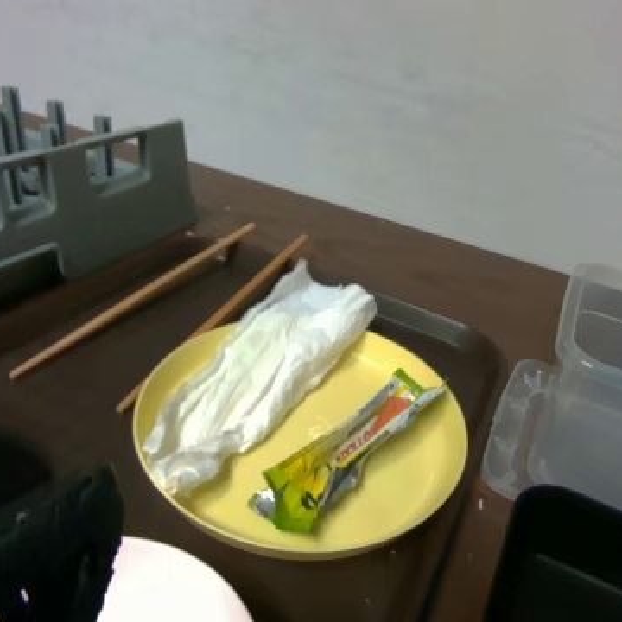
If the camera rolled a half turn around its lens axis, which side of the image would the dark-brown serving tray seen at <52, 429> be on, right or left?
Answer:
right
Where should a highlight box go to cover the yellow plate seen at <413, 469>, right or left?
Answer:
right
